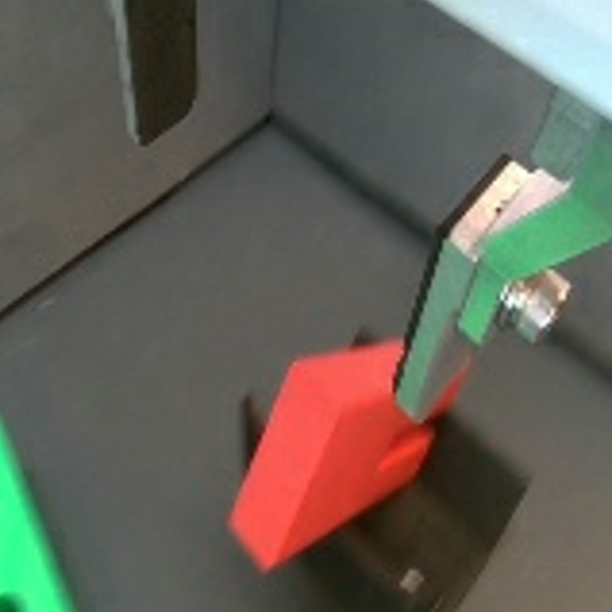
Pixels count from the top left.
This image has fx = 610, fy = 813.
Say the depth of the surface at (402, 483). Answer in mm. 353 mm, roughly.
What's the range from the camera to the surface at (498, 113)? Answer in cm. It's about 47.5 cm away.
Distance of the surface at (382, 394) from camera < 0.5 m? yes
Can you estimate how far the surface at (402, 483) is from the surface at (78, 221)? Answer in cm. They're about 28.6 cm apart.
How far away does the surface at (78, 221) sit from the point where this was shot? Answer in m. Approximately 0.459 m.
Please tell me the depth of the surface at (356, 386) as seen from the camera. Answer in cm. Estimated at 24.1 cm.
